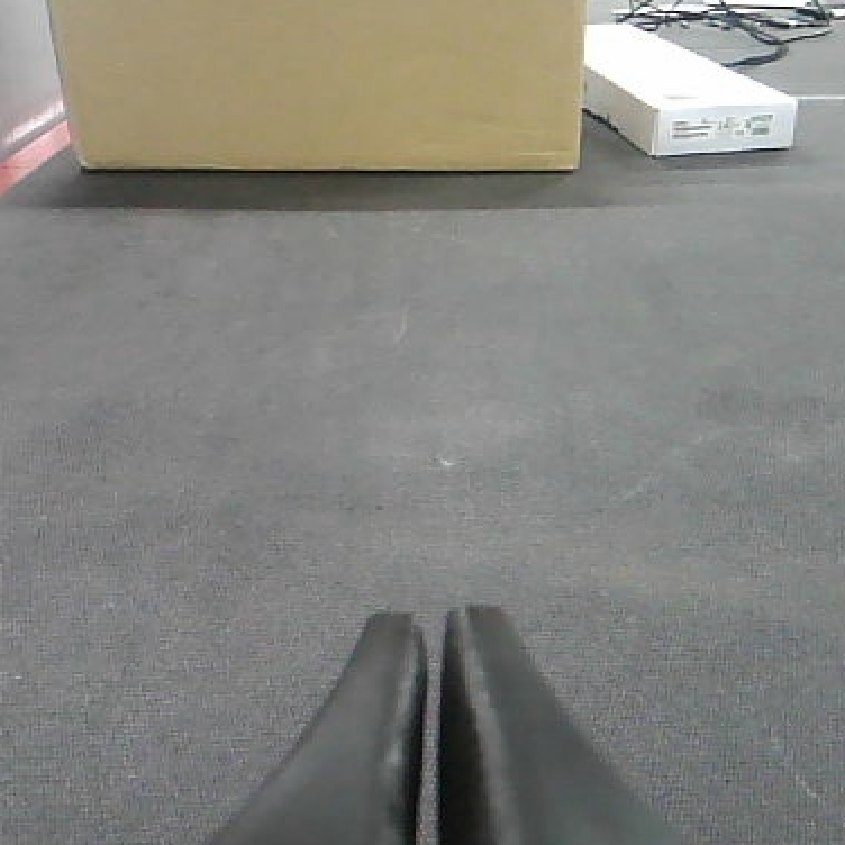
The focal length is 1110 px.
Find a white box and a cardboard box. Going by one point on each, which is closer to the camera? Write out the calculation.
White box: at (661, 95), depth ≈ 105.7 cm
Cardboard box: at (223, 41), depth ≈ 92.8 cm
Compare the depths: 92.8 < 105.7
Closer: cardboard box
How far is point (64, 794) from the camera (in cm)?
32.1
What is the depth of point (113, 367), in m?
0.600
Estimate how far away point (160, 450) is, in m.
0.512
